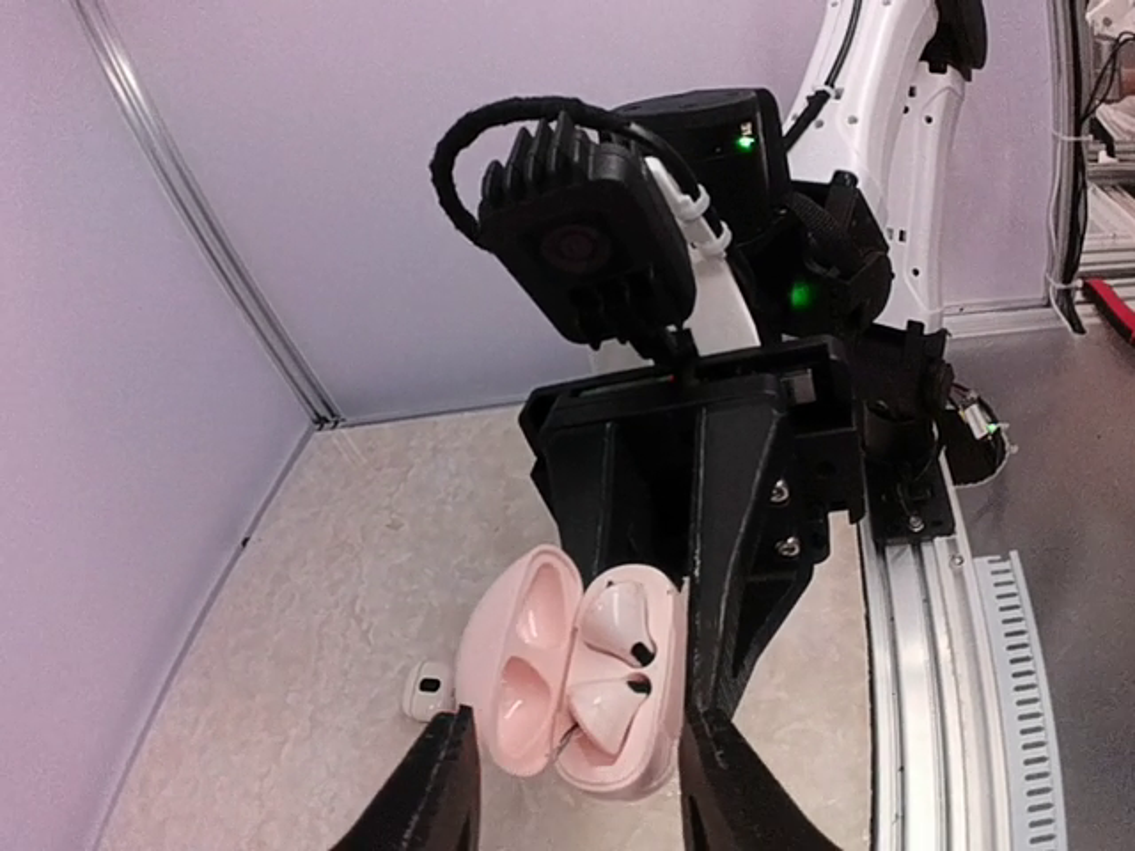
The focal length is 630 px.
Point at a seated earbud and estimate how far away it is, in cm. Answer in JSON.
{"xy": [612, 628], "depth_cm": 11.5}
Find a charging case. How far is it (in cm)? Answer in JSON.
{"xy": [522, 656], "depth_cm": 11.3}
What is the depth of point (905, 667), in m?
0.37
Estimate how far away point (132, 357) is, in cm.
62.4
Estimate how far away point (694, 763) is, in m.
0.09
